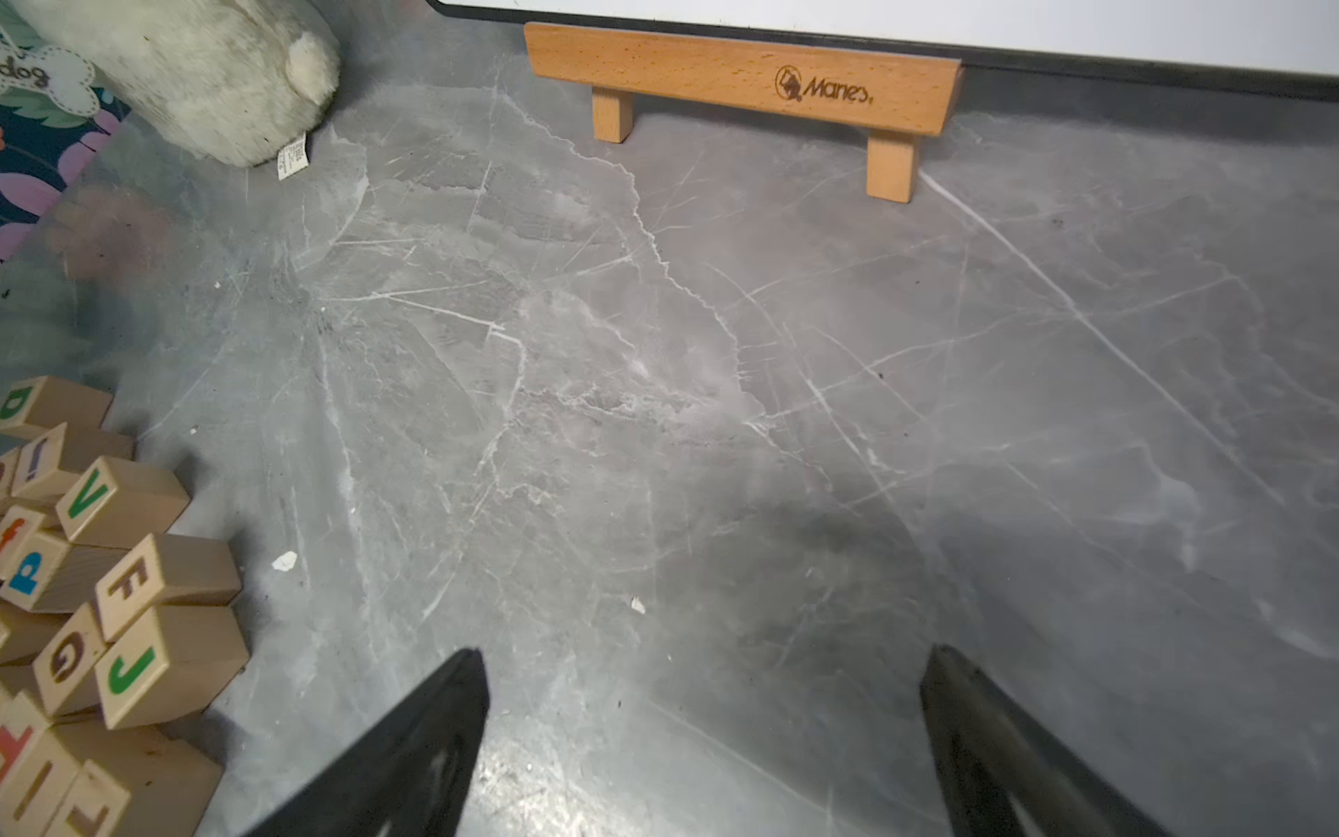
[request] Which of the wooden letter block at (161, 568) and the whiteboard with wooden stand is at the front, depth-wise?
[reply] The whiteboard with wooden stand.
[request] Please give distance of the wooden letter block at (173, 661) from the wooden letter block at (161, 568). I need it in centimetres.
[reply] 4.0 centimetres.
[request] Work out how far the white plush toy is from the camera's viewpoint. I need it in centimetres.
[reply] 30.0 centimetres.
